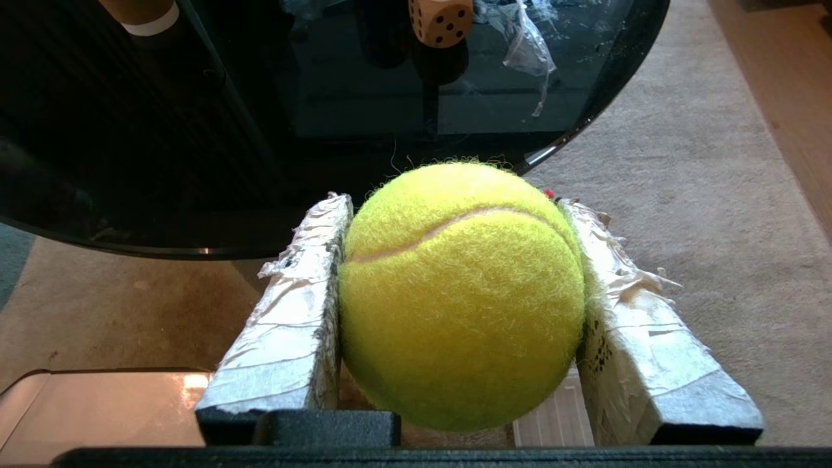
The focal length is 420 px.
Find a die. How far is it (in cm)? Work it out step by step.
Location: (437, 28)
Edge pixels: (411, 24), (472, 24)
Size in the image = 472 - 411 = 61 px
True size ≈ 5.9 cm
Depth = focal length × true size / size in the image = 420 × 5.9 / 61 = 40.6 cm
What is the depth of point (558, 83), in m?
0.39
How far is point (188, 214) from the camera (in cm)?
34.3
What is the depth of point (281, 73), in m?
0.41
